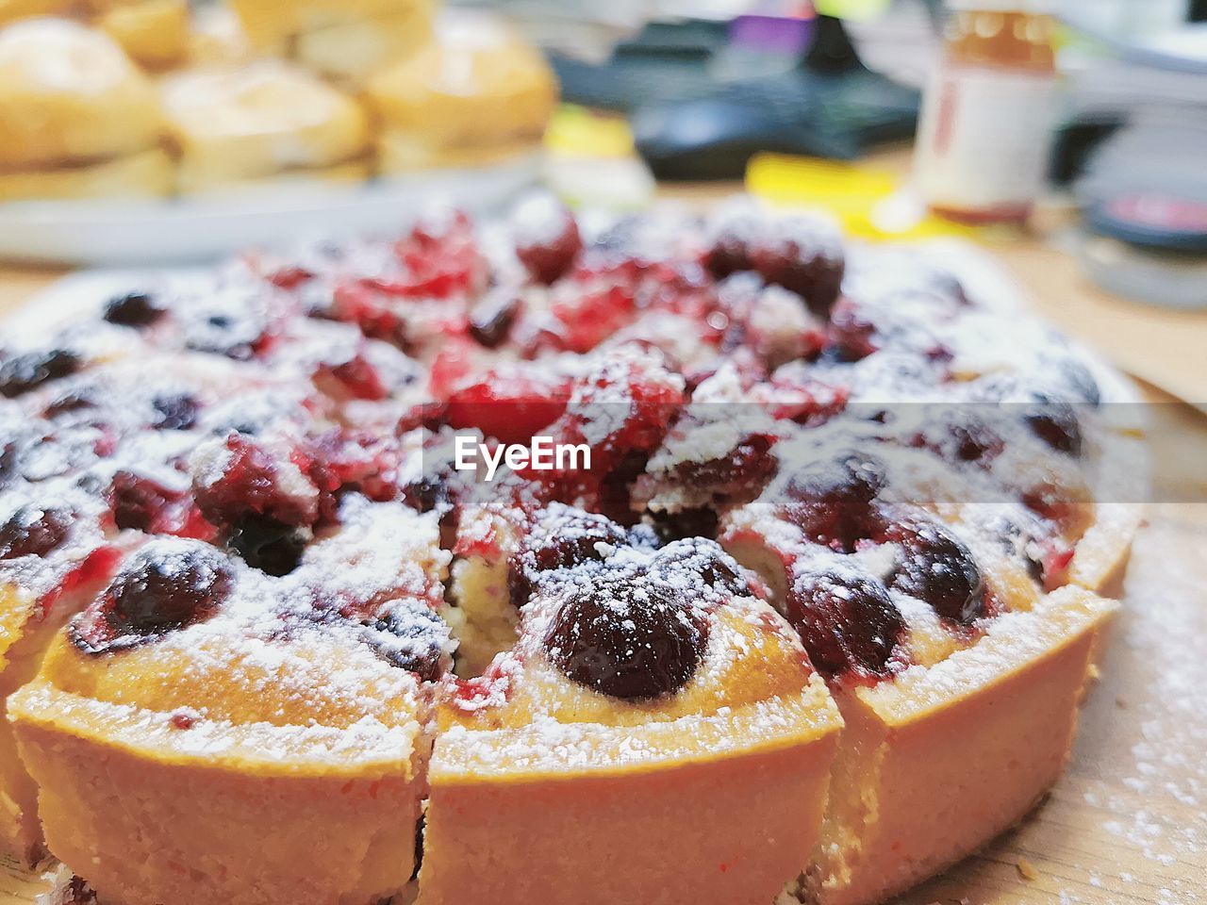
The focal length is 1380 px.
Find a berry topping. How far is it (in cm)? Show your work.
Pixel: (156, 595)
Opposite edges: (73, 640), (223, 558)
Size in pixels = sqrt((223 - 73)**2 + (640 - 558)**2) = 171 px
Real size ~ 2.5 cm
Depth = focal length * real size / size in pixels = 1380 * 2.5 / 171 = 20.2 cm
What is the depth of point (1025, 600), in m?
0.21
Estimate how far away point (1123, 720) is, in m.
0.23
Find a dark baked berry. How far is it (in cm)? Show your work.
Pixel: (626, 638)
Opposite edges: (550, 630), (702, 649)
Size in pixels = sqrt((702 - 550)**2 + (649 - 630)**2) = 153 px
Real size ~ 2.1 cm
Depth = focal length * real size / size in pixels = 1380 * 2.1 / 153 = 18.9 cm
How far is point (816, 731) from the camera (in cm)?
19.0
